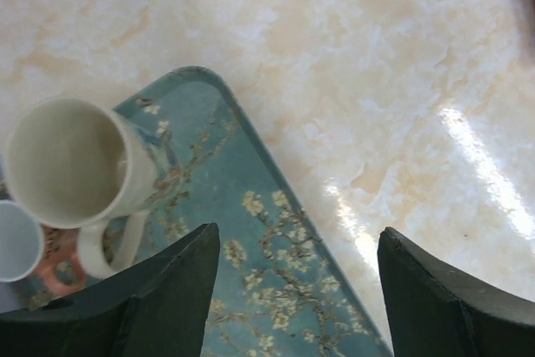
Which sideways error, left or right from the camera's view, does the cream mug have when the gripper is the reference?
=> Left.
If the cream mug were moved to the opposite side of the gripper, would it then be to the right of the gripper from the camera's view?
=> Yes.
